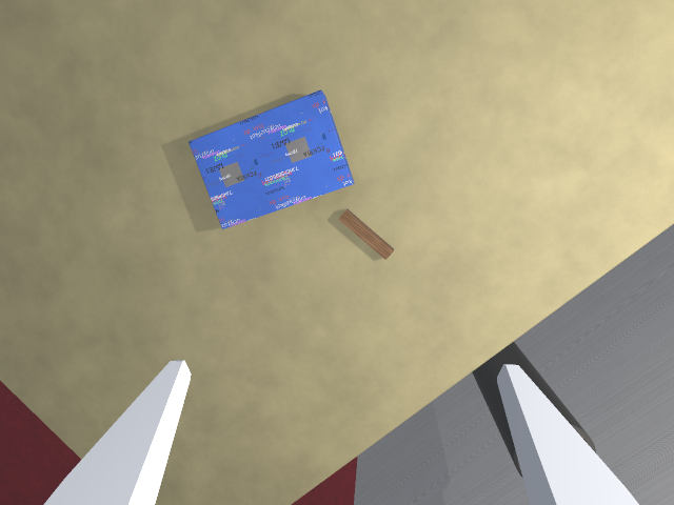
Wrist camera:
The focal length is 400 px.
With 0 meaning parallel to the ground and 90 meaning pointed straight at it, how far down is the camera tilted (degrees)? 77 degrees.
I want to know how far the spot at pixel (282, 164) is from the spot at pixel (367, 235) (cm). 11.7cm.
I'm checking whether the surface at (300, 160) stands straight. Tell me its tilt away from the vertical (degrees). 90 degrees.
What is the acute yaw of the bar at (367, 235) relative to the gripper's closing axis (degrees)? 40 degrees.
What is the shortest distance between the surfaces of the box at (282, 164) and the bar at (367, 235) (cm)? 2.4cm.
